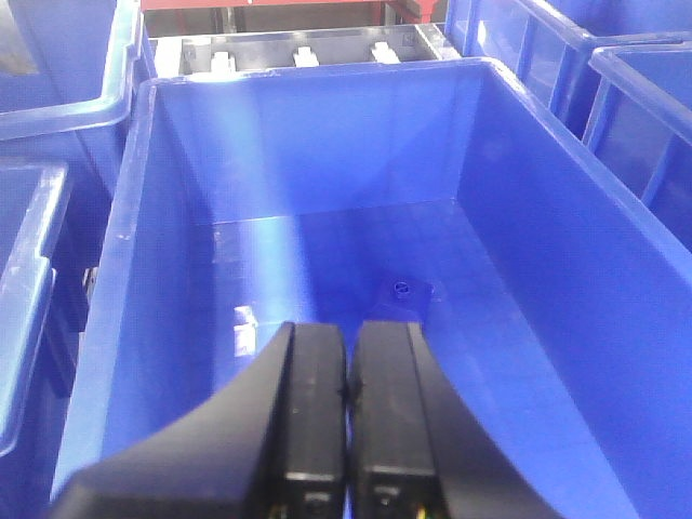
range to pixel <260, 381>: 9.3 centimeters
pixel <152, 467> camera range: 6.3 centimeters
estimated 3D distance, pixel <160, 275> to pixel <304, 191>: 23.6 centimeters
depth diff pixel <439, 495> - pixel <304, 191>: -52.7 centimeters
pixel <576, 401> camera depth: 43.0 centimeters
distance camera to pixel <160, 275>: 39.4 centimeters
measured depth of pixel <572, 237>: 41.9 centimeters
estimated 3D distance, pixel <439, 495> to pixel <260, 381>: 3.7 centimeters
